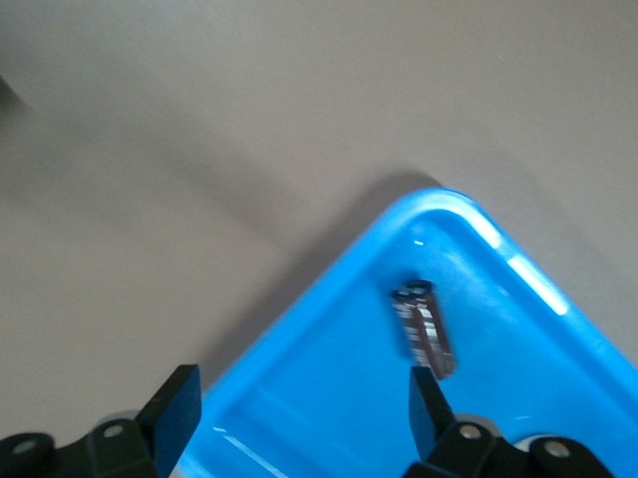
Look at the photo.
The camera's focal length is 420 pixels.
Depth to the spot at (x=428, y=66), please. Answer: About 25cm.
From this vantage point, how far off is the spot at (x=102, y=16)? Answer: About 24cm.
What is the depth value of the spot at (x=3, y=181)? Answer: About 27cm.
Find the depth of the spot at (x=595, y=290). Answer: About 29cm.
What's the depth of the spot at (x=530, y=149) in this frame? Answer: About 27cm.
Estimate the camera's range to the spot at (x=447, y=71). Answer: About 25cm.
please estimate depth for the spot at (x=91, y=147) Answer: About 26cm.
